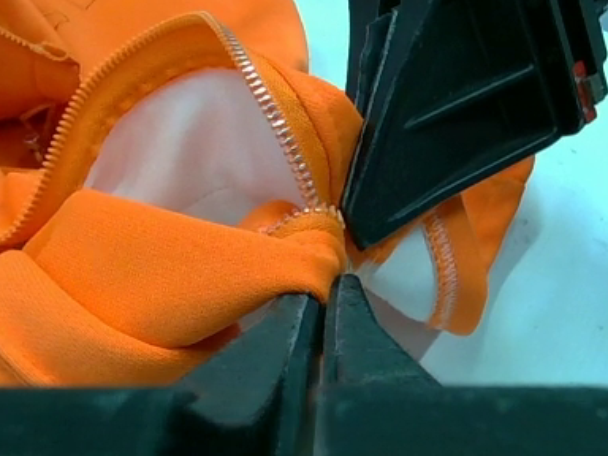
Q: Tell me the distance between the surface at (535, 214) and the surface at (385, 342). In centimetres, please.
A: That's roughly 32.2 cm.
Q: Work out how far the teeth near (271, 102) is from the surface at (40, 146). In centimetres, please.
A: Around 21.5 cm.
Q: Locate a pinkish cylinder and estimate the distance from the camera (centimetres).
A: I can't spot any pinkish cylinder.
